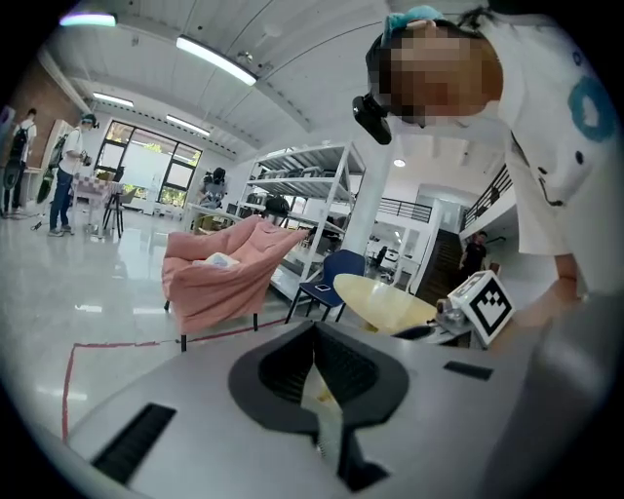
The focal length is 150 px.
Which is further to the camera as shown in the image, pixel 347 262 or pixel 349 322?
pixel 349 322

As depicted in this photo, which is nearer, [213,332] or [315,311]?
[213,332]

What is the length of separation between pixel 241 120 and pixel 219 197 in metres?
2.234

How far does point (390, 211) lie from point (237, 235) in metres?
7.507

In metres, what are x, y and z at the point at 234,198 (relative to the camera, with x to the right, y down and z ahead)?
(-2.844, -1.873, 4.980)

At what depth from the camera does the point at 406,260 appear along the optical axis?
3.091 metres

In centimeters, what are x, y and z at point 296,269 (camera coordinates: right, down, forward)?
(-22.6, 34.7, 237.6)

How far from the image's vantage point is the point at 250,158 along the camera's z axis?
403.6 centimetres

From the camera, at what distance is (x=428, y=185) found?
226.15 inches

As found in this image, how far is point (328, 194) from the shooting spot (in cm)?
191.9

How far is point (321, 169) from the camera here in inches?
64.82

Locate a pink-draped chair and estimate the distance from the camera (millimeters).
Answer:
[218, 274], 529 millimeters

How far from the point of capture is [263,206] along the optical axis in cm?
203.7

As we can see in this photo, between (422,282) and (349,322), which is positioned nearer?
(349,322)

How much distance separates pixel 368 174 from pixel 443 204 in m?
7.447

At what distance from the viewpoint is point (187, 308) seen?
1.642ft

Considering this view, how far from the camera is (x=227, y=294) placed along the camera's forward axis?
1.992ft

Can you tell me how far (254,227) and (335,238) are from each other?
159.5cm
